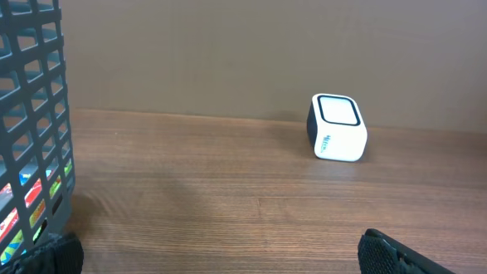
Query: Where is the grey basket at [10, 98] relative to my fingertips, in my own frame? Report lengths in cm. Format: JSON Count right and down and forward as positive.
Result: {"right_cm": -14.9, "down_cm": -2.2, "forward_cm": 11.4}
